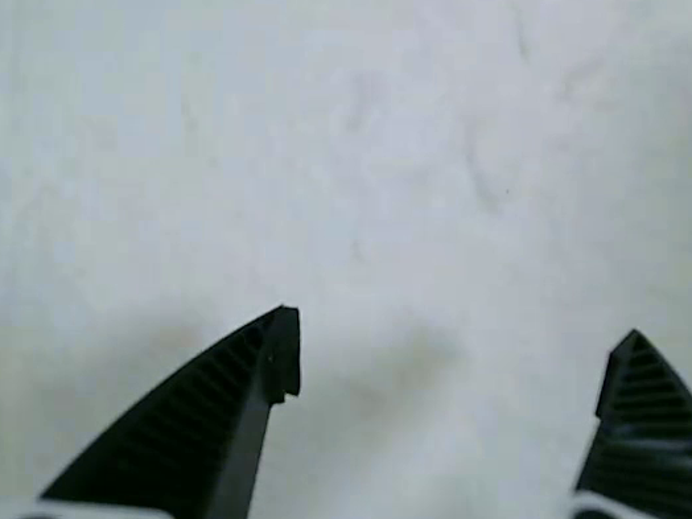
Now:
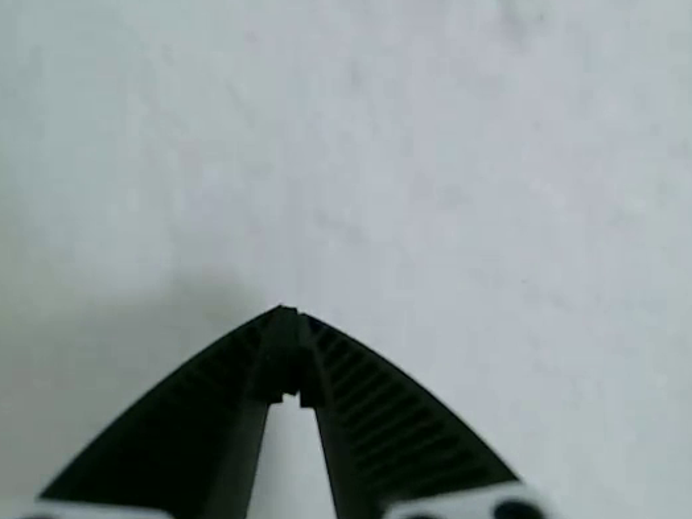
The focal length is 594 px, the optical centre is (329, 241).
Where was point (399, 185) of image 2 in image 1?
[407, 348]
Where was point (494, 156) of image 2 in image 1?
[490, 315]
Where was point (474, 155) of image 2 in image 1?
[472, 315]
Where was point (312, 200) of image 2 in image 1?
[330, 367]
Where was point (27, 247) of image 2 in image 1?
[79, 432]
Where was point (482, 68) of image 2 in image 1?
[469, 238]
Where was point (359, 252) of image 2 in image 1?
[377, 414]
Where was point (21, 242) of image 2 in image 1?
[75, 428]
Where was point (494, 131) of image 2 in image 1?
[487, 292]
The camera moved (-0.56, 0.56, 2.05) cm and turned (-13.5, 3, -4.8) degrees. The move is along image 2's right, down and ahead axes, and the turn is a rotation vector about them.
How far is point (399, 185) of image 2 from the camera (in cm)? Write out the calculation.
Same point in image 1: (407, 348)
Lens distortion: small
Corrected for the turn = (407, 348) rotated by (13.5, -3, 4.8) degrees = (371, 212)
Disparity in x = 371 - 399 = -28 px
Pixels from centre = 371 - 329 = 42 px
Depth = (focal length * move right - pixels from centre * move ahead) / disparity = (594 * (-0.56) - 42 * 2.05) / (-28) = (-332.64 - 86.1) / (-28) = -418.74 / (-28) = 15.0 cm
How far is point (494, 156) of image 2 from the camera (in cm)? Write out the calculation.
Same point in image 1: (490, 315)
Lens distortion: small
Corrected for the turn = (490, 315) rotated by (13.5, -3, 4.8) degrees = (456, 186)
Disparity in x = 456 - 494 = -38 px
Pixels from centre = 456 - 329 = 127 px
Depth = (focal length * move right - pixels from centre * move ahead) / disparity = (594 * (-0.56) - 127 * 2.05) / (-38) = (-332.64 - 260.35) / (-38) = -592.99 / (-38) = 15.6 cm
